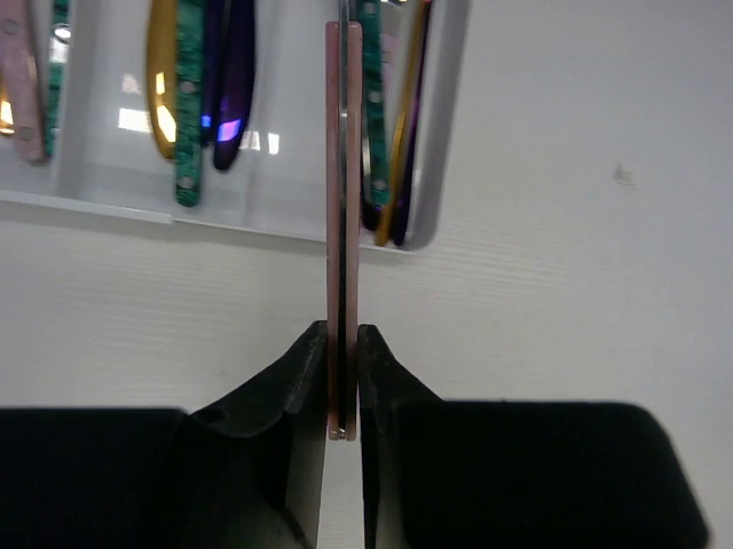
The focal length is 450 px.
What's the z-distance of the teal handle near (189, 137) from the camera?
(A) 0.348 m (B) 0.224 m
(B) 0.224 m

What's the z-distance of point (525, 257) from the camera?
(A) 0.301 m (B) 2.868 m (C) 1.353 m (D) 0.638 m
(A) 0.301 m

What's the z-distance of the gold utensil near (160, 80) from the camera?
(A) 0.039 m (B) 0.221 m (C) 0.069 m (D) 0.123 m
(B) 0.221 m

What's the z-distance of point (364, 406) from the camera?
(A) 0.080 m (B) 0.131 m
(A) 0.080 m

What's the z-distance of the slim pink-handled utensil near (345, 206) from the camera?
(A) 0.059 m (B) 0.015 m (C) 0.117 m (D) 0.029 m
(C) 0.117 m

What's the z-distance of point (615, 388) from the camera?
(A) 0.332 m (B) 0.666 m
(A) 0.332 m

